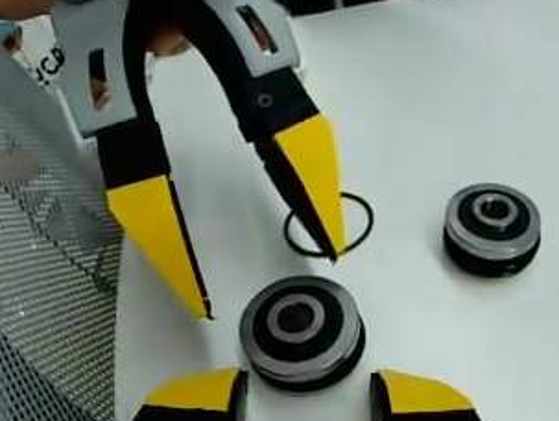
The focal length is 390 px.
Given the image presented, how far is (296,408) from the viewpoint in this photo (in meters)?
0.12

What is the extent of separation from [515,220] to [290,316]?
0.10 meters

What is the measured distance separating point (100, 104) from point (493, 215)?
154 mm

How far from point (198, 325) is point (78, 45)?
12.1 cm

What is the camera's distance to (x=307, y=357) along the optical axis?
119mm

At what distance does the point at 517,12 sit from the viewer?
15.78 inches

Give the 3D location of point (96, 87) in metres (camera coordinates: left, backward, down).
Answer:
(0.065, -0.121, -0.041)

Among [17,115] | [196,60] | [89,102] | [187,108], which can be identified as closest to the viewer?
[89,102]

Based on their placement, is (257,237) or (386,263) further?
(257,237)

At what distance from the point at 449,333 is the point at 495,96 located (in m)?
0.20

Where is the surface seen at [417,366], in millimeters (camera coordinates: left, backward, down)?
(-47, -124, 56)

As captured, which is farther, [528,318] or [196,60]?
[196,60]

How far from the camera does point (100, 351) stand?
17.4 centimetres

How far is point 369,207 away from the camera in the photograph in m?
0.19

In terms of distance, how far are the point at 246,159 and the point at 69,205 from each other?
118 mm

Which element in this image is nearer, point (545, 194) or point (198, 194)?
point (545, 194)

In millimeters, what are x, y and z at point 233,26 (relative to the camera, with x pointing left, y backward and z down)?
(18, -130, -66)

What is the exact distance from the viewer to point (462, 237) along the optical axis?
0.14m

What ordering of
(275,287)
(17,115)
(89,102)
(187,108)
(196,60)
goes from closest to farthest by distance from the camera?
(89,102) → (275,287) → (17,115) → (187,108) → (196,60)

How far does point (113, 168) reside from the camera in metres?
0.12

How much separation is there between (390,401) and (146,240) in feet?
0.27

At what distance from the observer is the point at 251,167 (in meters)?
0.24

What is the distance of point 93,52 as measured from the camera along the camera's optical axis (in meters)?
0.12
